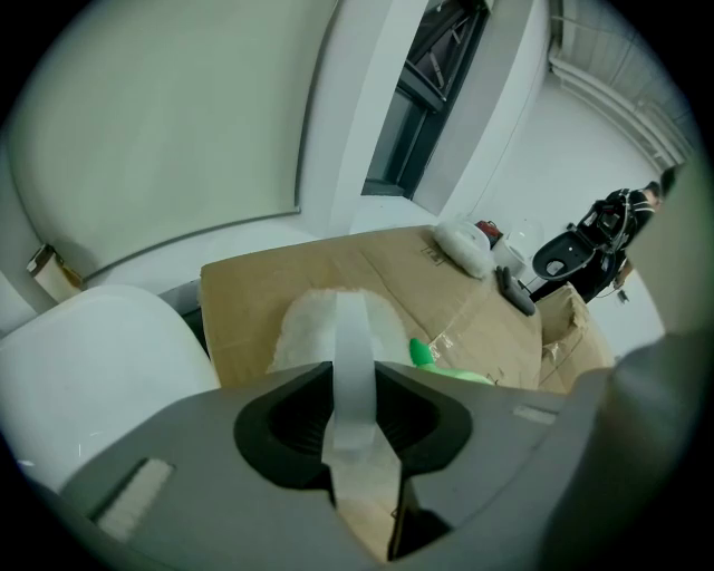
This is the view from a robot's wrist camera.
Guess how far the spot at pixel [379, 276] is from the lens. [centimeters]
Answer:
It's 27.6 centimeters away.
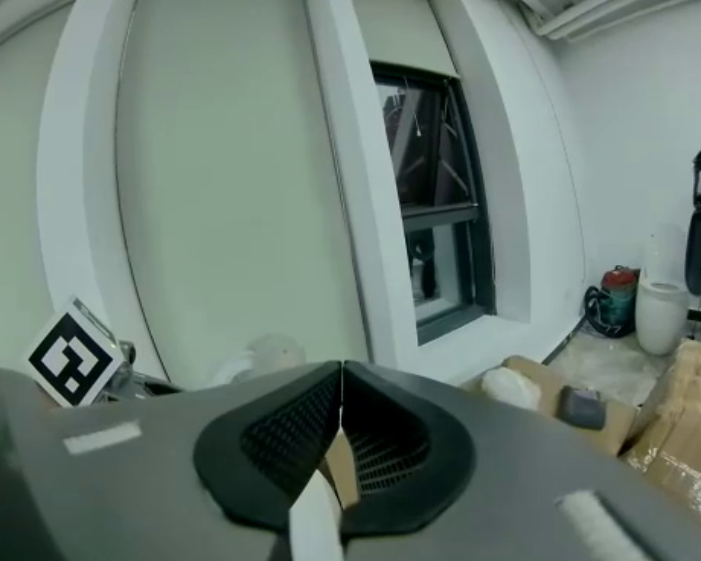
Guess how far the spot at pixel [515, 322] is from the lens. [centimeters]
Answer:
It's 114.6 centimeters away.
